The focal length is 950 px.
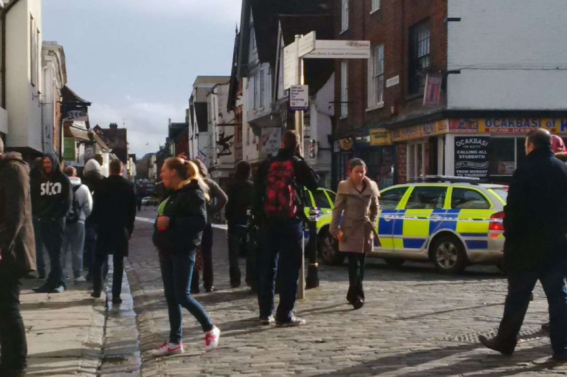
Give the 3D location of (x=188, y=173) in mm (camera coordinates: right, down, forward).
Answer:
(-808, -125, 8062)

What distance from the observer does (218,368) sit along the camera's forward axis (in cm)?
741

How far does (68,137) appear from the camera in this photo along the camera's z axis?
61.7 meters

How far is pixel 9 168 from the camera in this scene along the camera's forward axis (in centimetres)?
670

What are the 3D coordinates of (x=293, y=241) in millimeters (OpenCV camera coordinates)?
(98, 529, 9492)

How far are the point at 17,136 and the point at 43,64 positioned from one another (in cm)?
1687

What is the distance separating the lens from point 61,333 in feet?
29.9

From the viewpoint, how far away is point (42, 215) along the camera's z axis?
1262cm

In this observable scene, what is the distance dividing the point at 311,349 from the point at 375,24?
22.5m

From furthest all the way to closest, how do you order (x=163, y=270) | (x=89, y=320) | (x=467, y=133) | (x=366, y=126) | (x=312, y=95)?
(x=312, y=95) → (x=366, y=126) → (x=467, y=133) → (x=89, y=320) → (x=163, y=270)

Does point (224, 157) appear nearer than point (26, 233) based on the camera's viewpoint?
No

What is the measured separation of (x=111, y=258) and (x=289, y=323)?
38.4 feet

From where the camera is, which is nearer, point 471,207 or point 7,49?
point 471,207

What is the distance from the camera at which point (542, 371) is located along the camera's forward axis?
7105 mm

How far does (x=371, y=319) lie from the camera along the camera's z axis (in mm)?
10070

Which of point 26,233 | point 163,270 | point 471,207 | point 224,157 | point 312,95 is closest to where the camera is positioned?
point 26,233

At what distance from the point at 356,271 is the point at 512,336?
3.42 metres

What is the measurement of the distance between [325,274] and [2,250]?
31.1ft

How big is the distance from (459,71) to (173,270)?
53.7 feet

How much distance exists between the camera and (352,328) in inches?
369

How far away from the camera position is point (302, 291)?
11.8 metres

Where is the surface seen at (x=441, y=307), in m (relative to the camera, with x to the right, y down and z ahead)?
(1.84, 1.39, 11.05)

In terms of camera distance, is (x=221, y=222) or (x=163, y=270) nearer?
(x=163, y=270)
